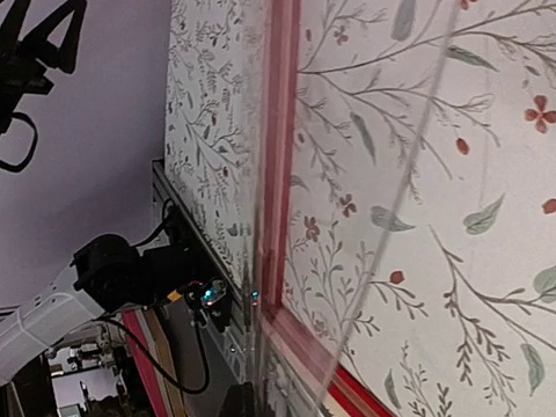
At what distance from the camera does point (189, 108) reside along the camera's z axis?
0.451m

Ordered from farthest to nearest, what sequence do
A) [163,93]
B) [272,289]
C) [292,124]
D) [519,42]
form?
[163,93] → [272,289] → [292,124] → [519,42]

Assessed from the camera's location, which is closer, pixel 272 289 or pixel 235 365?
pixel 272 289

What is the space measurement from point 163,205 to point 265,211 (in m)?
0.283

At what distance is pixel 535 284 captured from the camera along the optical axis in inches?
5.57

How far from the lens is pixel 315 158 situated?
0.261 meters

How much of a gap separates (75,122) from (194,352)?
1.333ft

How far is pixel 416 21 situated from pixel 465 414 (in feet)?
0.669

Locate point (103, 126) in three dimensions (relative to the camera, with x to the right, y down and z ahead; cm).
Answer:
(-26.6, -12.5, 55.6)

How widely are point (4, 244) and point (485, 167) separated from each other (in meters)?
0.690

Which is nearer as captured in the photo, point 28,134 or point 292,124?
point 292,124

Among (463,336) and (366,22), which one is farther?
(366,22)

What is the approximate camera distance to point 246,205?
1.191ft

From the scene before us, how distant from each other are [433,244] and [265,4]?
21.3 cm

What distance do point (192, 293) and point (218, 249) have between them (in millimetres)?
79

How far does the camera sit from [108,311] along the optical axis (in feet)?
1.393

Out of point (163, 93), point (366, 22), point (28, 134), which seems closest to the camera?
point (366, 22)

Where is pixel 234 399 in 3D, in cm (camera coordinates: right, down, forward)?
(-0.9, 4.4, 8.3)

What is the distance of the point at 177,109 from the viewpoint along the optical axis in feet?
1.612

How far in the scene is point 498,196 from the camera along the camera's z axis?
0.153 metres

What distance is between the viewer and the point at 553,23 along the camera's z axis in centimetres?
11.4

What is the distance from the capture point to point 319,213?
10.57 inches

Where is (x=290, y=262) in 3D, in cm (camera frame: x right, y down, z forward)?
(1.0, 4.3, 31.1)
